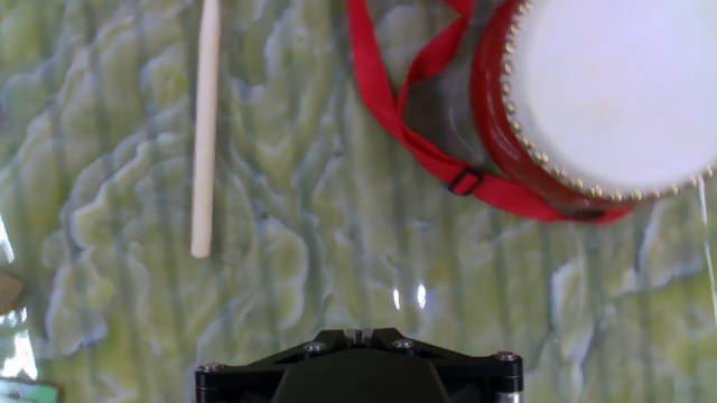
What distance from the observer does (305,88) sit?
417 millimetres

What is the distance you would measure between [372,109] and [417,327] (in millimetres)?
189

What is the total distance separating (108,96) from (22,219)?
12.7cm

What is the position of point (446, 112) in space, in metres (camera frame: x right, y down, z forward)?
(0.069, -0.080, 0.418)

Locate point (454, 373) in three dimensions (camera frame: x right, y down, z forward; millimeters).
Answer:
(24, 43, 132)

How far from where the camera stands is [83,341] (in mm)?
436

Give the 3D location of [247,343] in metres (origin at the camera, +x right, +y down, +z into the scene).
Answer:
(-0.100, 0.116, 0.437)

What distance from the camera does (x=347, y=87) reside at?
41.6cm

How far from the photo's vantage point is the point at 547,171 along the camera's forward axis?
32.0 cm

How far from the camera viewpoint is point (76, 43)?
1.357 ft

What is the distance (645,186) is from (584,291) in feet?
0.485

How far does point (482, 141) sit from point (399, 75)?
91 millimetres

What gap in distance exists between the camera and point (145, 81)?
1.365 ft

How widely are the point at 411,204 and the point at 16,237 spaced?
335 mm

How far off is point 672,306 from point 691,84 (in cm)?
21.6

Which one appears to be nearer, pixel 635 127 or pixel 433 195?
pixel 635 127

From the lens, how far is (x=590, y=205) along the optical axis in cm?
34.6

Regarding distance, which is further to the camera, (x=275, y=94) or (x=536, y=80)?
(x=275, y=94)

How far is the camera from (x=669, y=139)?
0.308 metres

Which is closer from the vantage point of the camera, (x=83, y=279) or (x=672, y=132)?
(x=672, y=132)

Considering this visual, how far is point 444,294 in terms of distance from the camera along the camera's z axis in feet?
1.419
